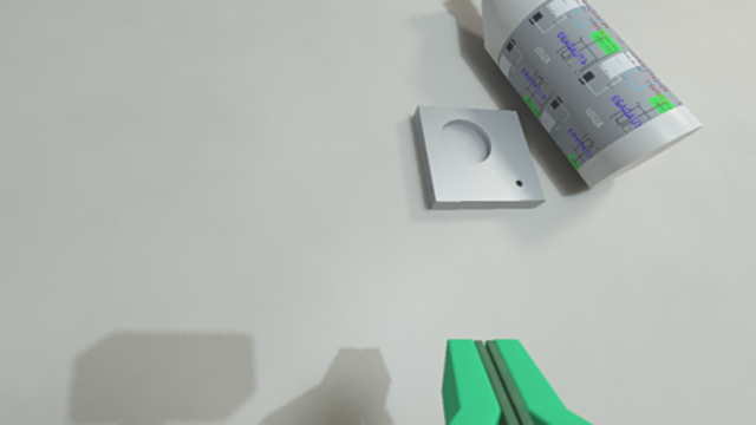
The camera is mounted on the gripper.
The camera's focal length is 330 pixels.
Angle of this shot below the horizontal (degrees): 64
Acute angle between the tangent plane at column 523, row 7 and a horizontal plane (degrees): 51
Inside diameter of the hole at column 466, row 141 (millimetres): 36
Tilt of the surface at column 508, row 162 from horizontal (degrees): 0
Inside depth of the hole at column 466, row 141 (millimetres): 5
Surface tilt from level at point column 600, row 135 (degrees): 72
